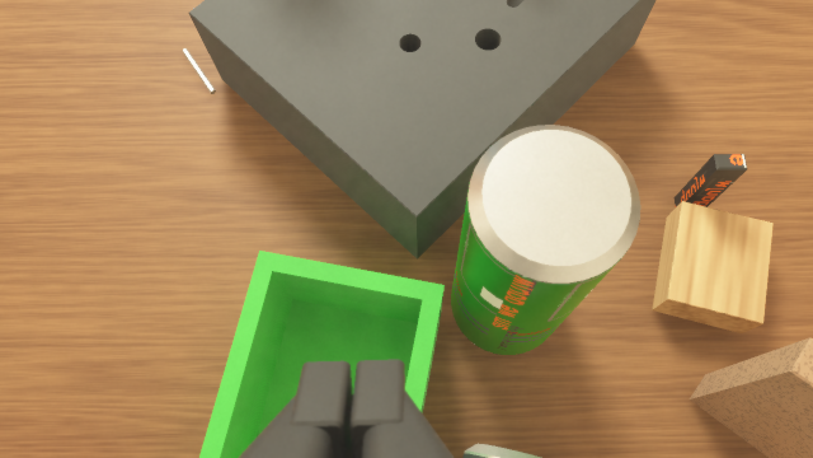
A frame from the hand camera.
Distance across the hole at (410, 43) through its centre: 1.0 cm
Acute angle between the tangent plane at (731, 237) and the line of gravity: 90°
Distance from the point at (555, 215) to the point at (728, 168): 13.8 cm
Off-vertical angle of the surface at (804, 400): 0°
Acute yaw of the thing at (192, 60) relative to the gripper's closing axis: 56°
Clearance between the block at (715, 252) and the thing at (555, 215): 4.5 cm
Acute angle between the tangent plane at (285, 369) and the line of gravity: 90°
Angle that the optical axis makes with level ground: 70°
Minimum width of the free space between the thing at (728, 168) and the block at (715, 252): 0.4 cm
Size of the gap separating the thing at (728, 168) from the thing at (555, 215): 7.6 cm
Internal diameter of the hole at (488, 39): 1.2 cm
